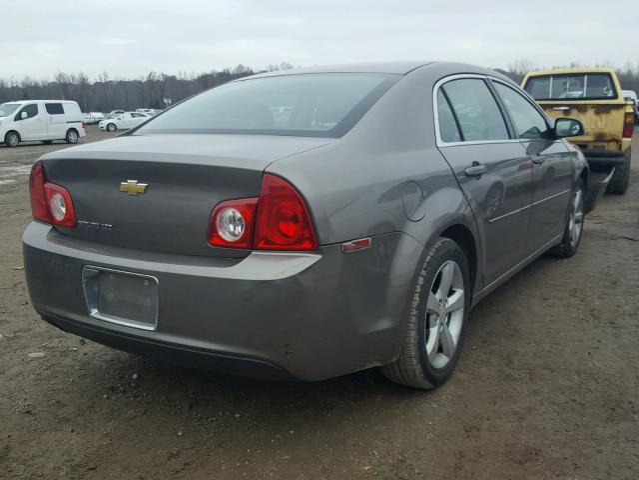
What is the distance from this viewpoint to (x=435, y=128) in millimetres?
2889

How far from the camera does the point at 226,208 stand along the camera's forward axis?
6.97 feet

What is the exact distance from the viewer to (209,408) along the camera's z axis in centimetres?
272

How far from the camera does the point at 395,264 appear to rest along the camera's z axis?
2.38 m

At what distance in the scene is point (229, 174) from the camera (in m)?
2.13

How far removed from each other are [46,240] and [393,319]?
158 cm

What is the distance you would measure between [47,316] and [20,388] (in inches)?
22.9

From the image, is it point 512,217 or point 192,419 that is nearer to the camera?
point 192,419

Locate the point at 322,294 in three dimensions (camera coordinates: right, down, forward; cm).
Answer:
(1, 20, 211)

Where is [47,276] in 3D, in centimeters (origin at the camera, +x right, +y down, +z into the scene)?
(-119, 16, 254)

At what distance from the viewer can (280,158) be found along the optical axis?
2.15m

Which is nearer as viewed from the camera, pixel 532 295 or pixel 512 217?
pixel 512 217

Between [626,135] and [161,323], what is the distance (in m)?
7.79

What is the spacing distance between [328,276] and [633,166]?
12.6 metres

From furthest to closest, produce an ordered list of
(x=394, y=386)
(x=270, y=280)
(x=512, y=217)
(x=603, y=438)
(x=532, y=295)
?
(x=532, y=295), (x=512, y=217), (x=394, y=386), (x=603, y=438), (x=270, y=280)

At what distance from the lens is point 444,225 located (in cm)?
268

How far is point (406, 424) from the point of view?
255 centimetres

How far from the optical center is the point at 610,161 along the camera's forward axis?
7930 mm

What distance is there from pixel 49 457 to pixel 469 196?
2245mm

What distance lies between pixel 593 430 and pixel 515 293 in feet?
6.19

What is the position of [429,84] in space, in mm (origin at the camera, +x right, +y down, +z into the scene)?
(572, -806, 3008)

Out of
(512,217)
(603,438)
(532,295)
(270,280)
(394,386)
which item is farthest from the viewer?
(532,295)
